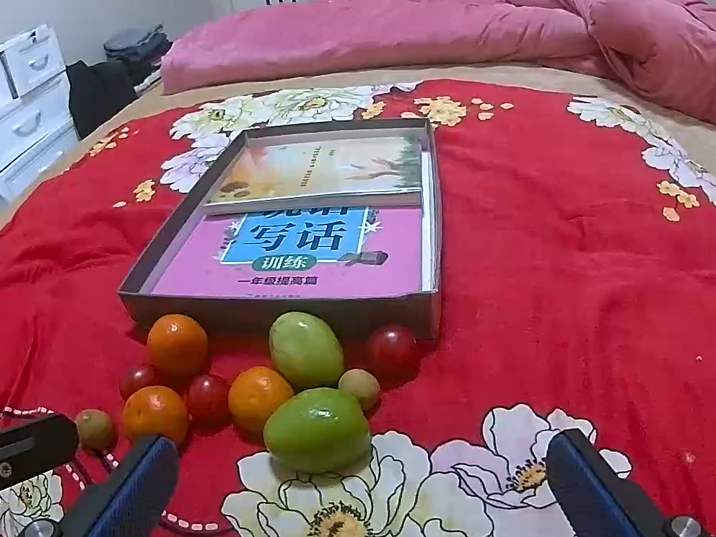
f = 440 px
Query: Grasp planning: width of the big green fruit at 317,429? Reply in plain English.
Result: Close to 51 millimetres.
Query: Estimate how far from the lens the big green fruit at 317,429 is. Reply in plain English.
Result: About 207 millimetres from the camera.
